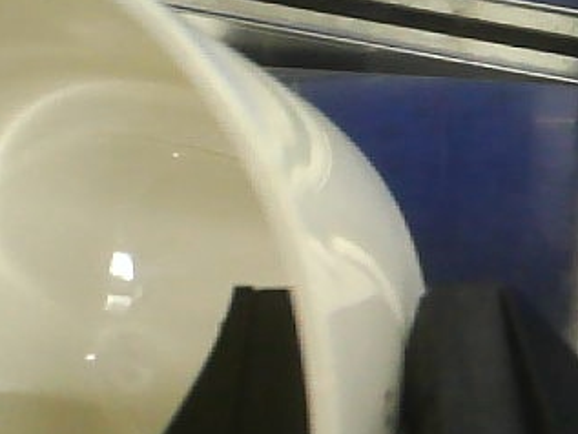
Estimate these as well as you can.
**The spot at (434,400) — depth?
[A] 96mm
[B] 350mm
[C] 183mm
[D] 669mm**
[A]

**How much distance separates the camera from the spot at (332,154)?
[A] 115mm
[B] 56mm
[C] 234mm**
[A]

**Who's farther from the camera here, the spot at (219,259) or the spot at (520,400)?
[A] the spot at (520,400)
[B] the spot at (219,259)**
[B]

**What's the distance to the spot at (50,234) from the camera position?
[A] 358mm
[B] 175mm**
[B]

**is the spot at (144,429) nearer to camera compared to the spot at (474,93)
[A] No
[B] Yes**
[B]

